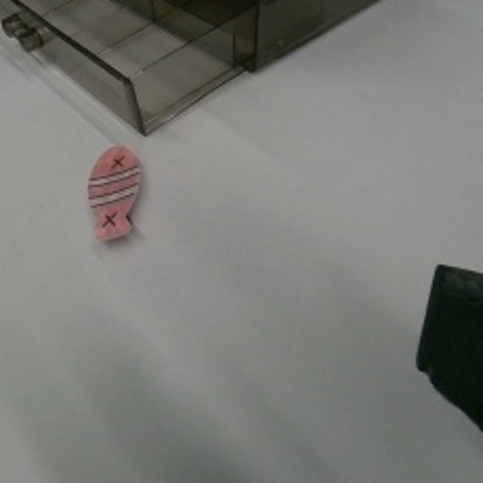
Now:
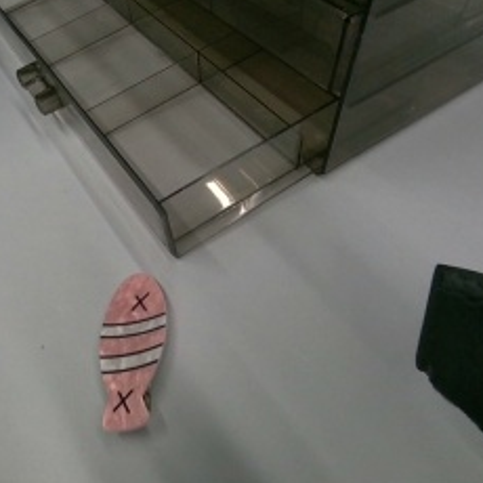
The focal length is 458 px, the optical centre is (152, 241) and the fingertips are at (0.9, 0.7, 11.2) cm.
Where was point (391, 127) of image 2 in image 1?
[304, 36]
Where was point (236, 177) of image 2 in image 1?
[186, 75]
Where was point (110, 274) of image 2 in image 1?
[91, 151]
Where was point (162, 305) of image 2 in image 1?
[136, 162]
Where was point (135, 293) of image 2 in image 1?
[113, 158]
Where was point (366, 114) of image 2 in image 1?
[281, 25]
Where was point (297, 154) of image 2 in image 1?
[232, 57]
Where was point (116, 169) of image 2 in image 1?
[91, 78]
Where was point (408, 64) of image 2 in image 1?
out of view
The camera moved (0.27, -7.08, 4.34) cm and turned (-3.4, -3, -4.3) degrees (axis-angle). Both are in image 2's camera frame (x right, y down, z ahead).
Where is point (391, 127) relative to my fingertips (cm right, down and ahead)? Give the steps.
Match in image 1: (304, 36)
Lens distortion: small
Corrected for the turn = (304, 36) rotated by (3.4, 3, 4.3) degrees = (353, 12)
Shift in y = 12 − 127 = -115 px
Pixels from centre = 12 − 241 = -229 px
Depth = (focal length × move down − pixels from centre × move ahead) / shift = (458 × (-7.08) − (-229) × 4.34) / (-115) = (-3242.64 − (-993.86)) / (-115) = -2248.78 / (-115) = 19.6 cm
Right of the camera = (x − centre x) × depth / focal length = (391 − 152) × 19.6 / 458 = 10.2 cm
Down from the camera = (y − centre y) × depth / focal length = (127 − 241) × 19.6 / 458 = -4.9 cm
From the fingertips = (right, down, depth) − fingertips = (10.2, -4.9, 19.6) − (0.9, 0.7, 11.2) = (9.3, -5.6, 8.4) cm
Between the fingers? no
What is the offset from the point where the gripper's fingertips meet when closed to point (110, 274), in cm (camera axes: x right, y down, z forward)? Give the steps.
Match in image 1: (91, 151)
Lens distortion: small
Corrected for the turn = (91, 151) rotated by (3.4, 3, 4.3) degrees = (123, 119)
Shift in y = 119 − 274 = -155 px
Pixels from centre = 119 − 241 = -122 px
Depth = (focal length × move down − pixels from centre × move ahead) / shift = (458 × (-7.08) − (-122) × 4.34) / (-155) = (-3242.64 − (-529.48)) / (-155) = -2713.16 / (-155) = 17.5 cm
Right of the camera = (x − centre x) × depth / focal length = (110 − 152) × 17.5 / 458 = -1.6 cm
Down from the camera = (y − centre y) × depth / focal length = (274 − 241) × 17.5 / 458 = 1.3 cm
From the fingertips = (right, down, depth) − fingertips = (-1.6, 1.3, 17.5) − (0.9, 0.7, 11.2) = (-2.5, 0.6, 6.3) cm
Between the fingers? no
